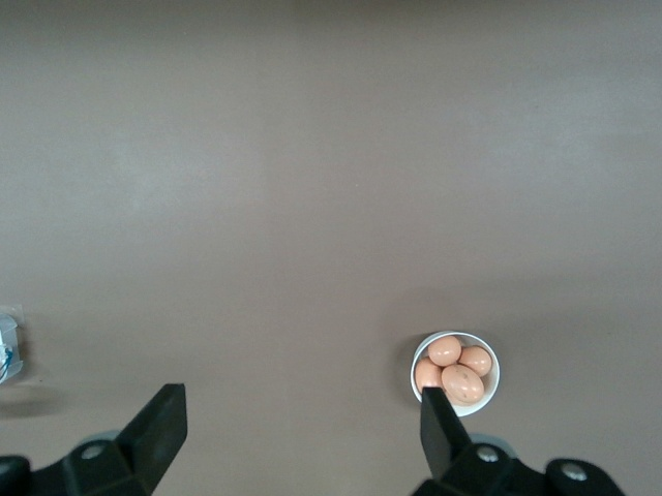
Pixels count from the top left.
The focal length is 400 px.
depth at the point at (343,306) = 57.6 cm
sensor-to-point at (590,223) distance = 55.8 cm
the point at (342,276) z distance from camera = 57.2 cm
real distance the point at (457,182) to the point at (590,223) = 19.7 cm
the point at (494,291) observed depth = 57.0 cm
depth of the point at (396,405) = 59.0 cm
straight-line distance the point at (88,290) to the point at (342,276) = 37.2 cm
